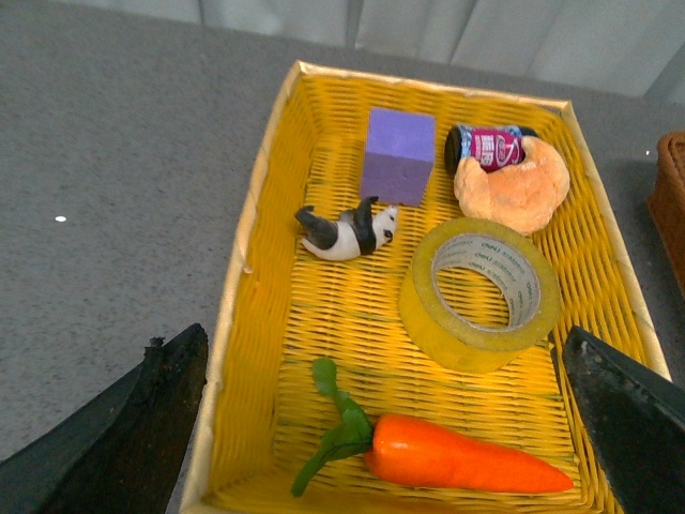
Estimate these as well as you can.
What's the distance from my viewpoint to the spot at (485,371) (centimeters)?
Roughly 31.1 cm.
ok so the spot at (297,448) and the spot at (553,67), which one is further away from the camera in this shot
Probably the spot at (553,67).
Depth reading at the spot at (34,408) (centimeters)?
The spot at (34,408) sits about 27.8 cm away.
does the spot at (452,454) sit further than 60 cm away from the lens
nope
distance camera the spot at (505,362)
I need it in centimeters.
Estimated at 30.0 cm.
